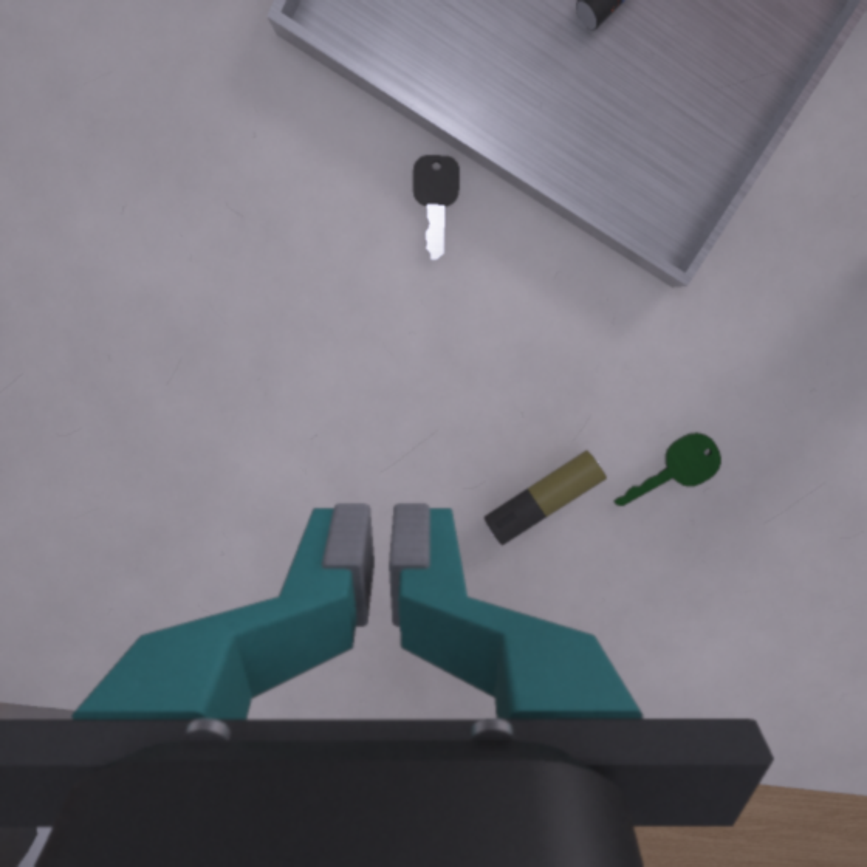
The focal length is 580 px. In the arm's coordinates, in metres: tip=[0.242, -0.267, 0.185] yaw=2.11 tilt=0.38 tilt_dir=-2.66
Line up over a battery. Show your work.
Battery: pixel (544, 497)
Going straight down, the gripper lands at: (405, 399)
Gap right in the picture ≈ 0.070 m
Gap up in the picture ≈ -0.048 m
Picture right, in the arm's axes = (cos(yaw), sin(yaw)) = (cos(2.11), sin(2.11)) = (-0.513, 0.858)
Picture up, in the arm's axes = (-sin(yaw), cos(yaw)) = (-0.858, -0.513)
Move = gap right × picture right + gap up × picture up = 0.070 × (-0.513, 0.858) + (-0.048) × (-0.858, -0.513) = (0.005, 0.085) m
New position = tip + move = (0.242, -0.267) + (0.005, 0.085) = (0.247, -0.182) m
Length of the move = √(0.005² + 0.085²) = 0.085 m
Lined up before moving (within 0.02 m)? 0.085 ≥ 0.02, so no
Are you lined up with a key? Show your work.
Key: pixel (435, 194)
Going straight down, the gripper lands at: (405, 399)
Gap right in the picture ≈ 0.015 m
Gap up in the picture ≈ 0.099 m
Picture right, in the arm's axes = (cos(yaw), sin(yaw)) = (cos(2.11), sin(2.11)) = (-0.513, 0.858)
Picture up, in the arm's axes = (-sin(yaw), cos(yaw)) = (-0.858, -0.513)
Move = gap right × picture right + gap up × picture up = 0.015 × (-0.513, 0.858) + 0.099 × (-0.858, -0.513) = (-0.093, -0.038) m
New position = tip + move = (0.242, -0.267) + (-0.093, -0.038) = (0.149, -0.305) m
Length of the move = √((-0.093)² + (-0.038)²) = 0.100 m
Lined up (within 0.02 m)? 0.100 ≥ 0.02, so no
